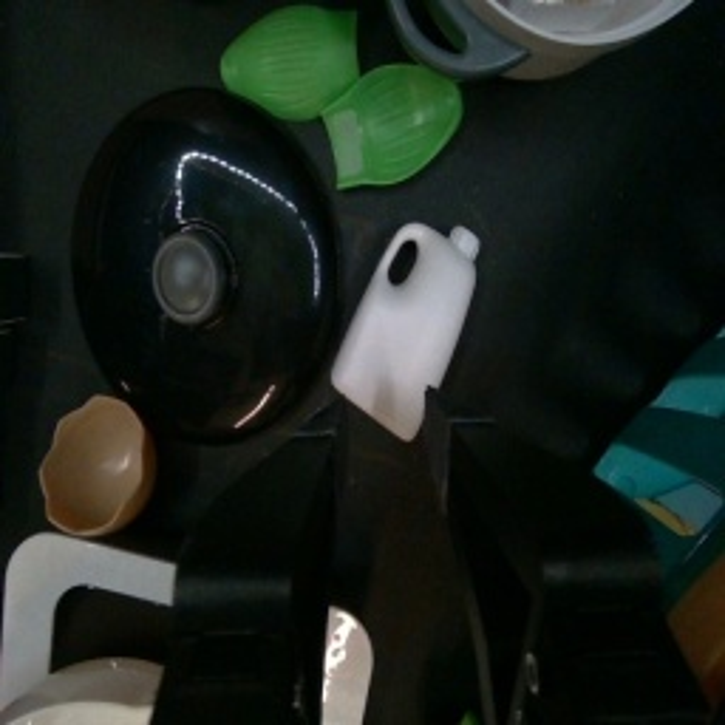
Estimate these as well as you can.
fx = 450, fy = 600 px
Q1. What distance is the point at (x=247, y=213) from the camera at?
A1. 181 mm

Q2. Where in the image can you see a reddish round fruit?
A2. I don't see any reddish round fruit in this image.

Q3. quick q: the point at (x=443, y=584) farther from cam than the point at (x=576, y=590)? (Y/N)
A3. Y

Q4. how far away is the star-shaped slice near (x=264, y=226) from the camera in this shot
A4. There isn't a star-shaped slice in this view.

